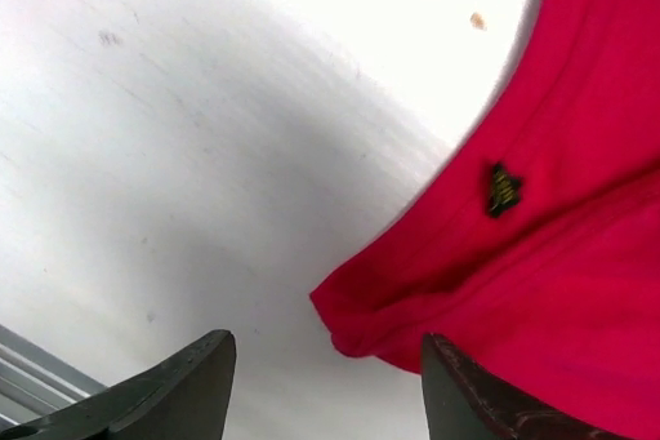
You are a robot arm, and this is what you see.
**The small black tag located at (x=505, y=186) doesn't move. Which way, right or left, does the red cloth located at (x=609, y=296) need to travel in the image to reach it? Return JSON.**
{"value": "left"}

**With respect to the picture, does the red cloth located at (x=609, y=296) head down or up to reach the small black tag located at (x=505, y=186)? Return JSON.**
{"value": "up"}

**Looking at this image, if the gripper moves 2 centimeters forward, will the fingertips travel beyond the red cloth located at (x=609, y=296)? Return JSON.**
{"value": false}

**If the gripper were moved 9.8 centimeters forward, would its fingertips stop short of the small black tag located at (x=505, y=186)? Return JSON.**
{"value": false}

